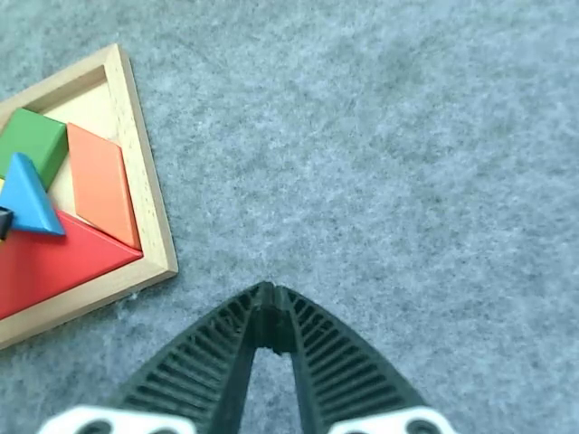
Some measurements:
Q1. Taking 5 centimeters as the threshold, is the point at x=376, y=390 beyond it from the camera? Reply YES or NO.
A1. YES

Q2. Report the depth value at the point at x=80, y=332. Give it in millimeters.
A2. 171 millimeters

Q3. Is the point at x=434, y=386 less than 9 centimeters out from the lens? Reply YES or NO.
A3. NO

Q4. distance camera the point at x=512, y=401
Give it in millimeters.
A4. 126 millimeters

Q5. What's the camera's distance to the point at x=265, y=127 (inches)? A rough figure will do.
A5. 7 inches

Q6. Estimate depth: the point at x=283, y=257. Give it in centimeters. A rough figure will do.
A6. 16 centimeters

